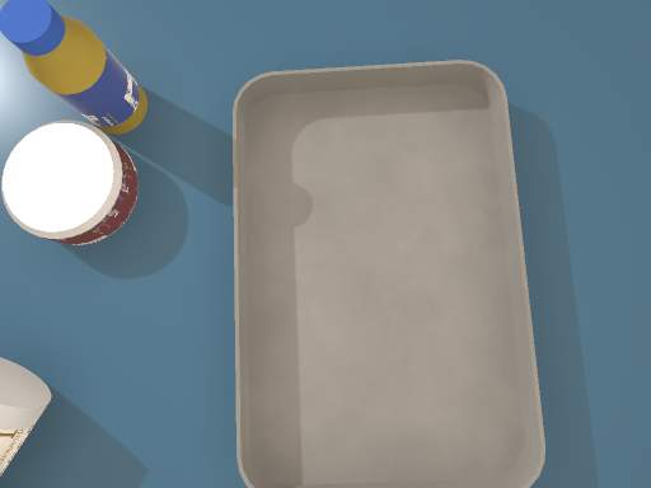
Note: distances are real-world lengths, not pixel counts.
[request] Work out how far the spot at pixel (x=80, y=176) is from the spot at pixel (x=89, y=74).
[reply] About 69 millimetres
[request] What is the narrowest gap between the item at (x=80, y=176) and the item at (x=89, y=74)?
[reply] About 4 millimetres
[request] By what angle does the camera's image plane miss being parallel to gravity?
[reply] About 80 deg
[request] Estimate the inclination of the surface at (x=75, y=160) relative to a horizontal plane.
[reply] About 0 deg
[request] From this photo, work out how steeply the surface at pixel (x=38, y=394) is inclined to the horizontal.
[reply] About 90 deg
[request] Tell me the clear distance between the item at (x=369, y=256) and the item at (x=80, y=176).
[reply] About 77 millimetres
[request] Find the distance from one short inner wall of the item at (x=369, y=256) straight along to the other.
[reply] About 278 millimetres
